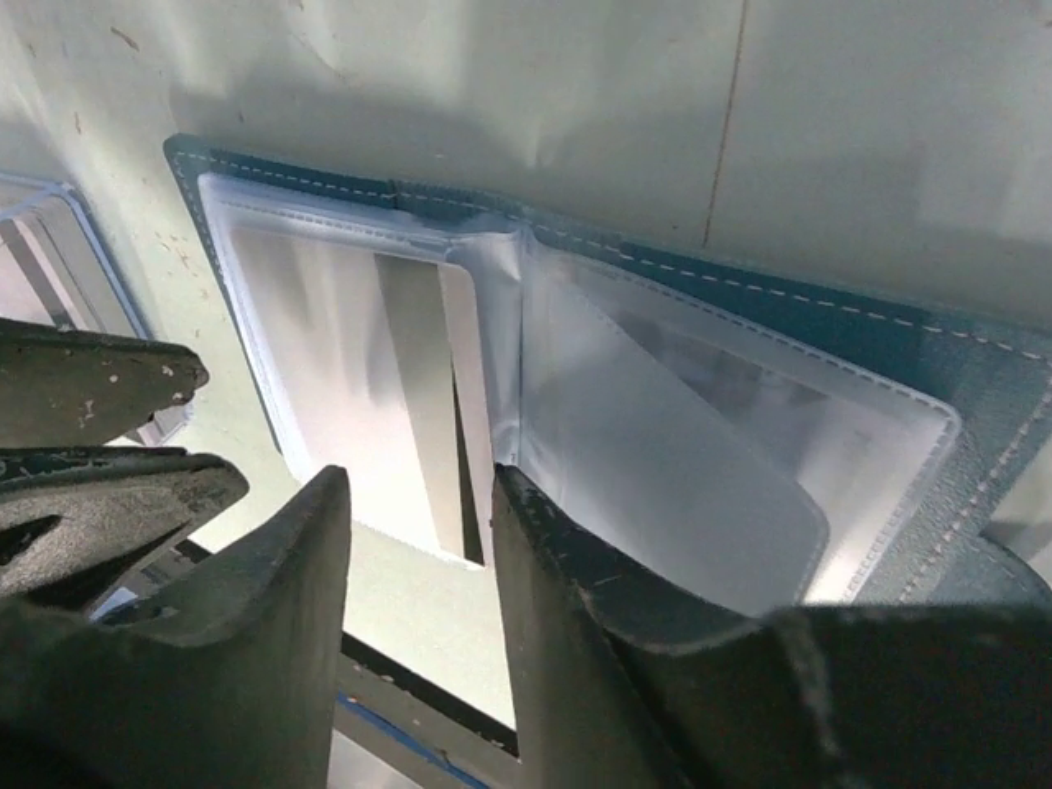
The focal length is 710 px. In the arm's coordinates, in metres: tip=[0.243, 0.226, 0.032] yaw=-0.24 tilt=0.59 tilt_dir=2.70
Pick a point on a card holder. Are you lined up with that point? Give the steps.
Card holder: at (952, 385)
Spot straight below the gripper: (437, 458)
Offset right in the image ≈ 0.075 m
Offset up in the image ≈ 0.049 m
Image right, in the arm's axes = (cos(yaw), sin(yaw)) = (cos(-0.24), sin(-0.24)) = (0.971, -0.238)
Image up, in the arm's axes = (-sin(yaw), cos(yaw)) = (0.238, 0.971)
Move = offset right × image right + offset up × image up = 0.075 × (0.971, -0.238) + 0.049 × (0.238, 0.971) = (0.084, 0.030) m
Goal = tip + move = (0.243, 0.226) + (0.084, 0.030) = (0.327, 0.256) m
Distance to move = √(0.084² + 0.030²) = 0.089 m
Lined up (within 0.02 m)? 0.089 ≥ 0.02, so no
